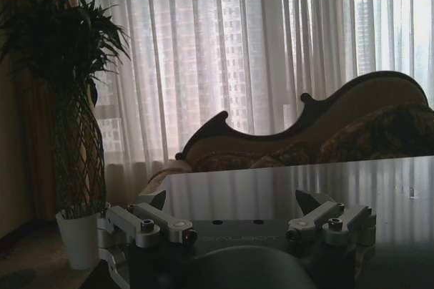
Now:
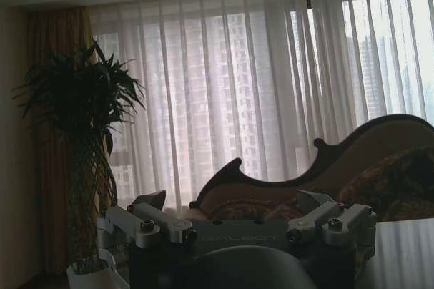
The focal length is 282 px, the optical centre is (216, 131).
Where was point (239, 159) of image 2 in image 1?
[225, 113]
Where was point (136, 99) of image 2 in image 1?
[120, 48]
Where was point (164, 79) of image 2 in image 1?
[150, 27]
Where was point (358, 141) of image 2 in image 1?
[344, 96]
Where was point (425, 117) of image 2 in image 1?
[412, 74]
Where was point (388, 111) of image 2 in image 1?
[377, 68]
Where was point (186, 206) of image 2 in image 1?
[173, 158]
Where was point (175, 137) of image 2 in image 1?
[163, 91]
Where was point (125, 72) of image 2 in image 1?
[108, 18]
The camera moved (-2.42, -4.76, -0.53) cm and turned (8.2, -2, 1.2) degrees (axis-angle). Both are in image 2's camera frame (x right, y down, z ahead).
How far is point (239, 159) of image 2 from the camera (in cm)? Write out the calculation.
Same point in image 1: (225, 113)
Lens distortion: small
With the camera's turn undone = (225, 113) rotated by (-8.2, 2, -1.2) degrees = (235, 153)
Disparity in y = 153 - 159 = -6 px, too small to triangulate
Estimated depth ≈ 185.7 cm
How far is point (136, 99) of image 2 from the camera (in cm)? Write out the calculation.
Same point in image 1: (120, 48)
Lens distortion: small
With the camera's turn undone = (120, 48) rotated by (-8.2, 2, -1.2) degrees = (132, 93)
Disparity in y = 93 - 99 = -6 px, too small to triangulate
Estimated depth ≈ 201.7 cm
